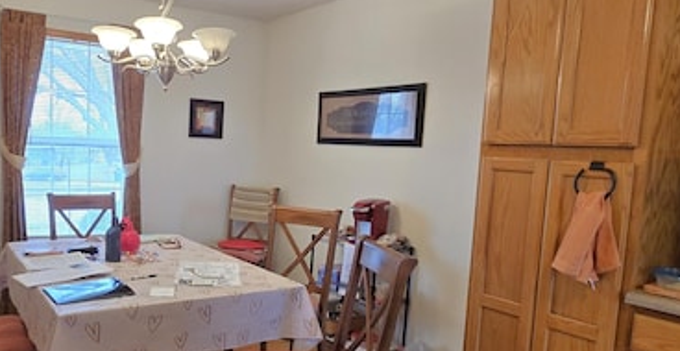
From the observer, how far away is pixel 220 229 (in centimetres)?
473

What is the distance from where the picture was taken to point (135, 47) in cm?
239

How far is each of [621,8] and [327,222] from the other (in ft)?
5.34

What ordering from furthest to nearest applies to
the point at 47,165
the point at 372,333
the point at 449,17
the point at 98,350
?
the point at 47,165
the point at 449,17
the point at 372,333
the point at 98,350

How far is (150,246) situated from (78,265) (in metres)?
0.56

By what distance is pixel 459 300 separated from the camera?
3165 mm

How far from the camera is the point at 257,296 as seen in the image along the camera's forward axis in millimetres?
2141

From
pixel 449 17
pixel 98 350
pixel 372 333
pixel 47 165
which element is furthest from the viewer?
pixel 47 165

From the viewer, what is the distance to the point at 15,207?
3.65 meters

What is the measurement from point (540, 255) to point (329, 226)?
1.10 m

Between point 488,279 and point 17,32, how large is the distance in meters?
3.34

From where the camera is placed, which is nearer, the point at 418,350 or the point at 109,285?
the point at 109,285

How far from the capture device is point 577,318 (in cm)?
213

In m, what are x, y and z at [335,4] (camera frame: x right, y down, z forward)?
(-0.04, -1.24, 4.13)

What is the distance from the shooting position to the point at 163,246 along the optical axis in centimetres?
288

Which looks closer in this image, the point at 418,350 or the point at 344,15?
the point at 418,350

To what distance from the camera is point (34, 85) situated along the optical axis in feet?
12.2

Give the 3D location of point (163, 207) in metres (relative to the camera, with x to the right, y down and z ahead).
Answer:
(-1.43, 0.26, 4.39)

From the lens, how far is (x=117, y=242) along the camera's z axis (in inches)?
96.4

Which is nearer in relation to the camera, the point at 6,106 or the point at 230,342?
the point at 230,342

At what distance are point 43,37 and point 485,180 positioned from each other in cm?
307

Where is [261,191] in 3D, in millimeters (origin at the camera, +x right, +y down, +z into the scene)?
(-660, 134, 4580)

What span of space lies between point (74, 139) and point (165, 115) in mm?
705
